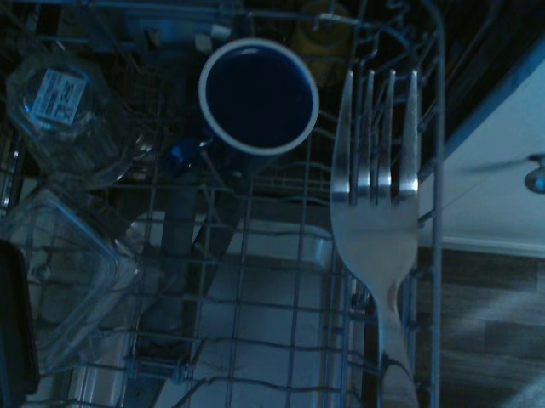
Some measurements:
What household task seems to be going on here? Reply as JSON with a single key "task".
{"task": "loading or unloading a dishwasher"}
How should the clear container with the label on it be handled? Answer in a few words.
Gently, without squeezing hard.
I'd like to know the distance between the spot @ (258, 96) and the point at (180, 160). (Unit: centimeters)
7.1
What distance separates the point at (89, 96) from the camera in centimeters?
33.9
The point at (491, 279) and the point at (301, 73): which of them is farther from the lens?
point at (491, 279)
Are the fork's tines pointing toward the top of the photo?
Yes, the fork's tines point toward the top.
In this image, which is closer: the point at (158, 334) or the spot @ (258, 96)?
spot @ (258, 96)
